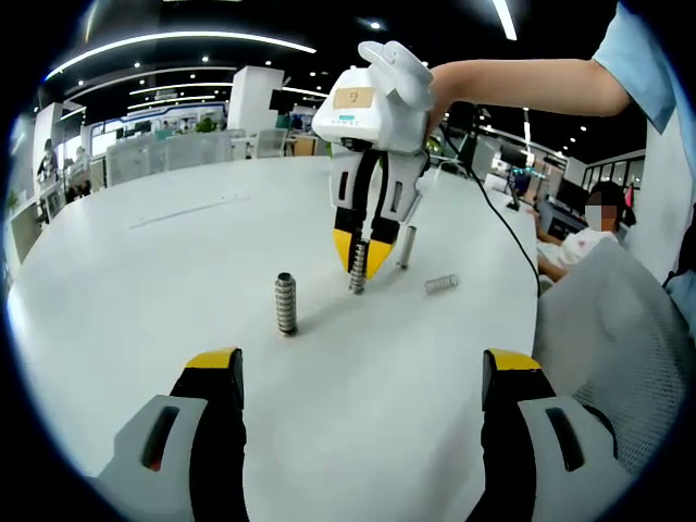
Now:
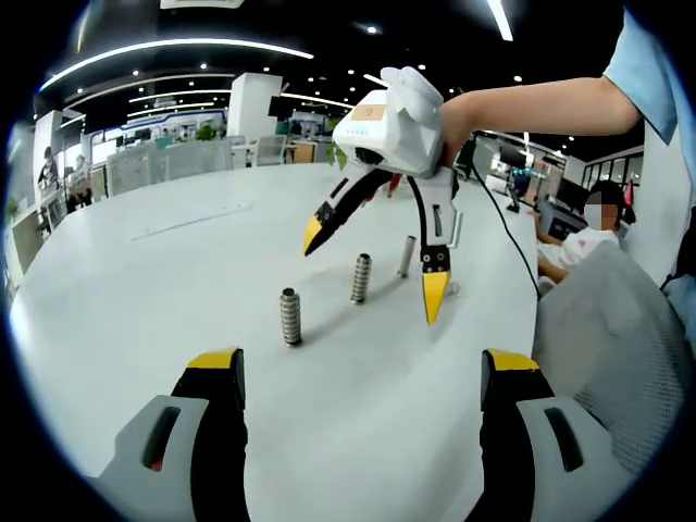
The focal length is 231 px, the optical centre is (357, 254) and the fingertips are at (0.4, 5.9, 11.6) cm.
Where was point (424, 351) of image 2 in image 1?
[422, 345]
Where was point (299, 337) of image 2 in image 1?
[294, 326]
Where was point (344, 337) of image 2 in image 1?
[341, 328]
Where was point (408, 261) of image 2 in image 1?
[408, 252]
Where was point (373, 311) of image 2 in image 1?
[371, 302]
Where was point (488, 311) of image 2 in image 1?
[488, 305]
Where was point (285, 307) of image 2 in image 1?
[280, 292]
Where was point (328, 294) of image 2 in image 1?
[326, 283]
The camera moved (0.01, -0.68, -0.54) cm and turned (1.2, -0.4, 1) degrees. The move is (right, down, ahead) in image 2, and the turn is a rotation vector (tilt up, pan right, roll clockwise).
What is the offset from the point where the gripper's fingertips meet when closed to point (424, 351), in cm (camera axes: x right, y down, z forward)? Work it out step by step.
Same point in image 1: (422, 345)
Lens distortion: small
Without the rotation = (422, 345) rotated by (-1.2, 0.4, -1) degrees = (426, 350)
Parallax in x = 426 − 424 = 2 px, too small to triangulate
Depth by eye ≈ 19.8 cm
Right of the camera ≈ 6.4 cm
Down from the camera ≈ 9.2 cm
Offset = (right, down, depth) − fingertips = (6.4, 9.2, 19.8) − (0.4, 5.9, 11.6) = (6.0, 3.3, 8.2) cm
Between the fingers? no
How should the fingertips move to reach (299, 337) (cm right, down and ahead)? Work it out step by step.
Same point in image 1: (294, 326)
Lens distortion: small
Without the rotation = (294, 326) rotated by (-1.2, 0.4, -1) degrees = (297, 332)
Parallax in y = 332 − 337 = -5 px, too small to triangulate
Depth by eye ≈ 18.5 cm
Right of the camera ≈ -5.0 cm
Down from the camera ≈ 7.2 cm
Offset = (right, down, depth) − fingertips = (-5.0, 7.2, 18.5) − (0.4, 5.9, 11.6) = (-5.4, 1.3, 6.9) cm
Between the fingers? no
